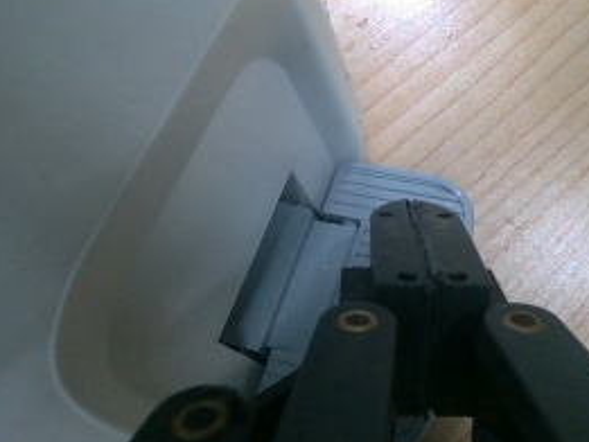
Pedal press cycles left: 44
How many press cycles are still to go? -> There are 44 press cycles left.
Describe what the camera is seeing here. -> A black gripper is positioned over a ribbed grey pedal-like part at the bottom of a pale plastic object, with a light wood-grain surface beside it.
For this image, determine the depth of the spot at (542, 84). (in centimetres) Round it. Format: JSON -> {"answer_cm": 13}
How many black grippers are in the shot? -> There is one black gripper.
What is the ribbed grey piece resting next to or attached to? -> It sits at the base of the pale plastic body, by the recessed opening.
